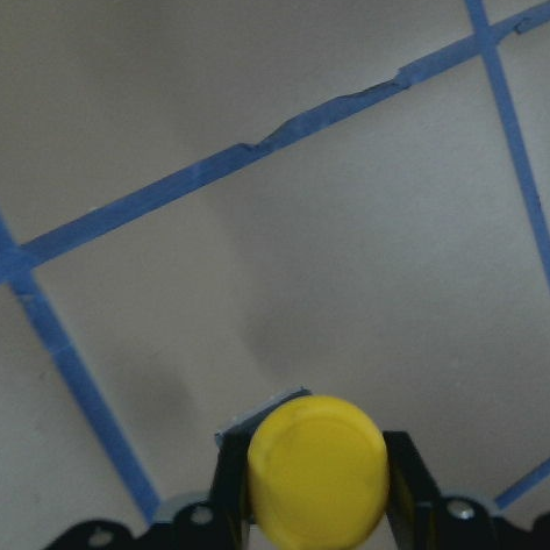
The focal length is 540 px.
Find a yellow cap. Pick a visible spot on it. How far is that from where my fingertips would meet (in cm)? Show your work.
Where the fingertips would meet: at (315, 469), depth ≈ 16.0 cm
Yellow cap: at (316, 451), depth ≈ 14.4 cm
Ahead = object depth - fingertip depth = 14.4 - 16.0 = -1.6 cm
Right of the fingertips ≈ -0.1 cm
Down from the fingertips ≈ -1.1 cm
Straight-line distance = √(ahead² + right² + down²) = √((-1.6)² + (-0.1)² + (-1.1)²) = 1.9 cm
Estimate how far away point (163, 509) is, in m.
0.240
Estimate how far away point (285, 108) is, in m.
0.235
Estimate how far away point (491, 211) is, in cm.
27.8
